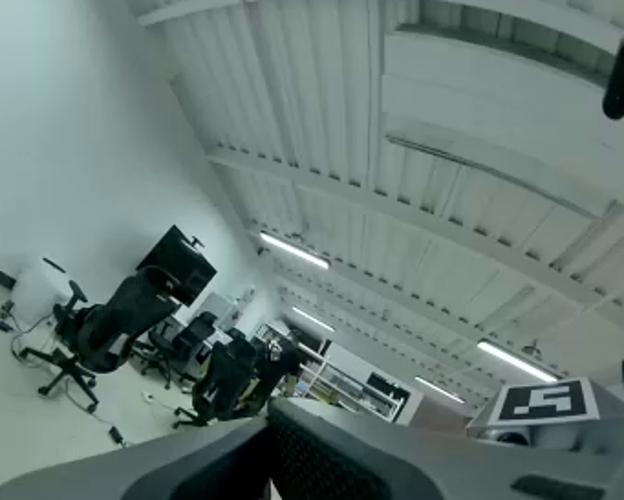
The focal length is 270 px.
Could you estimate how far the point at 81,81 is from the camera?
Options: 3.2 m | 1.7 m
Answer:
1.7 m
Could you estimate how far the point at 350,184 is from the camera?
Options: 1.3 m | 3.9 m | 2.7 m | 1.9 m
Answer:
2.7 m
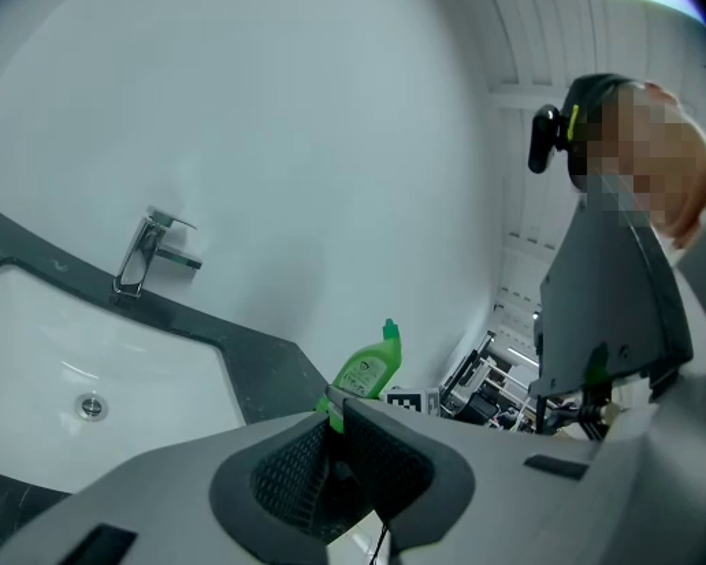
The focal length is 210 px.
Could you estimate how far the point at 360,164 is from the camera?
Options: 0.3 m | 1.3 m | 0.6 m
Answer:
0.6 m
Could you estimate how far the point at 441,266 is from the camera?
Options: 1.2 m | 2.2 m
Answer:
1.2 m
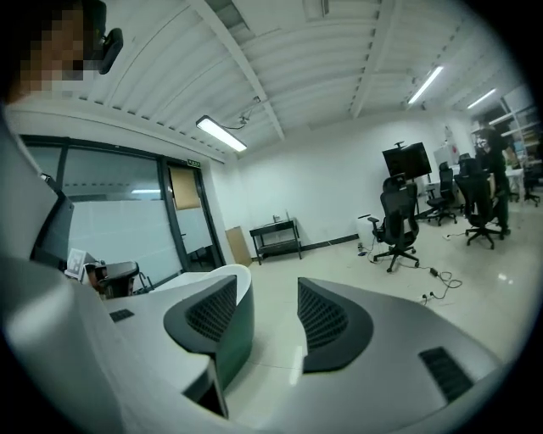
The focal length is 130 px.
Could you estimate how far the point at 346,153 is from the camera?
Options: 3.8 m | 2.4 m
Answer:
2.4 m
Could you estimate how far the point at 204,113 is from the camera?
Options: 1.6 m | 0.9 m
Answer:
1.6 m
